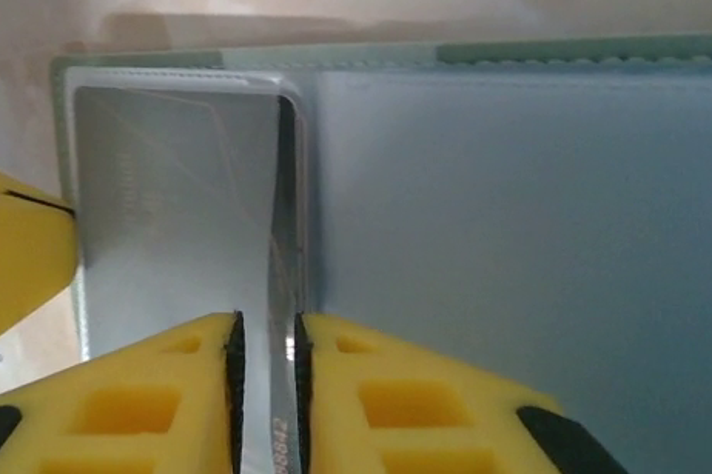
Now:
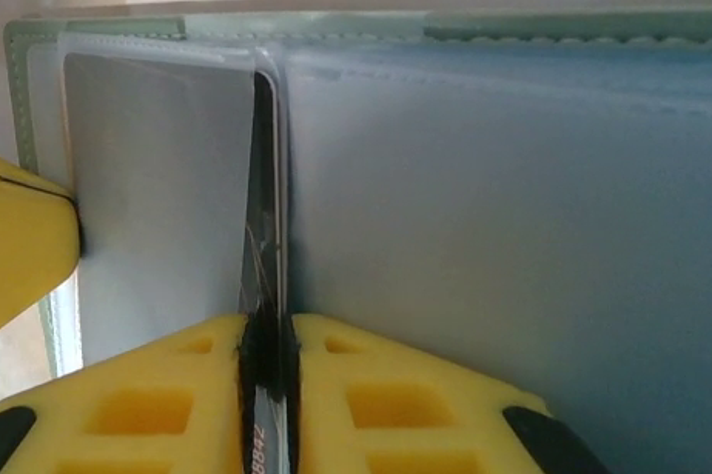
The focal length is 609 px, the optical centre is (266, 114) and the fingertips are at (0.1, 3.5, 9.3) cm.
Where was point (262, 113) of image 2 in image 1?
[286, 132]
